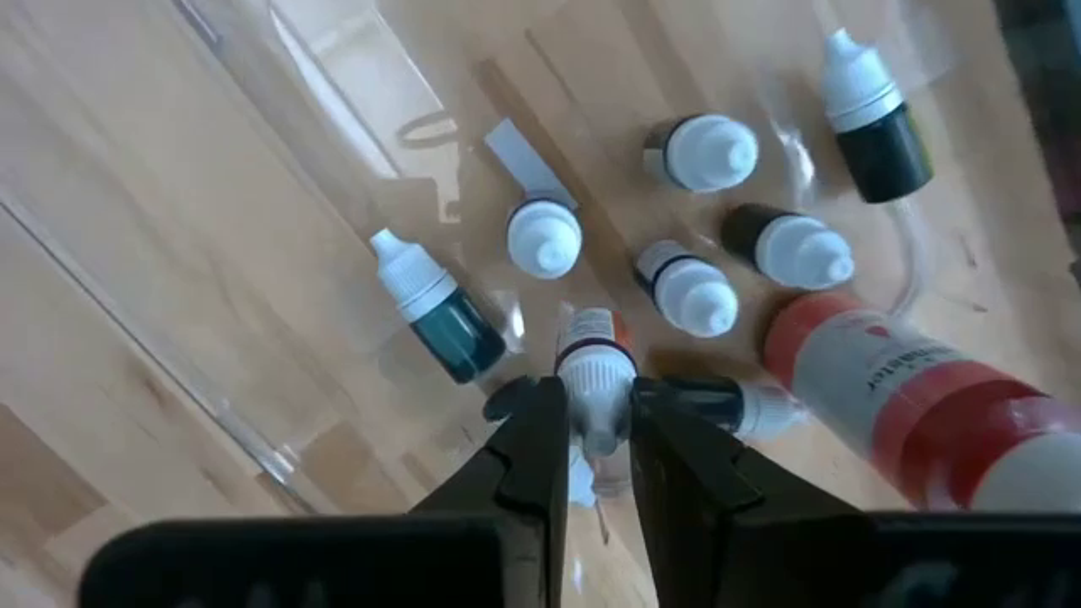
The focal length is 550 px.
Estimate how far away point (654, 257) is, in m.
0.161
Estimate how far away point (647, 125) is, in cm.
16.1
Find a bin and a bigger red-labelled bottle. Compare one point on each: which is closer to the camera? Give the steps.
Bin: pixel (254, 421), depth ≈ 17.9 cm
Bigger red-labelled bottle: pixel (879, 397), depth ≈ 12.6 cm
Compare the depths: 12.6 < 17.9
Closer to the camera: bigger red-labelled bottle
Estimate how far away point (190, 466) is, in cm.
18.2
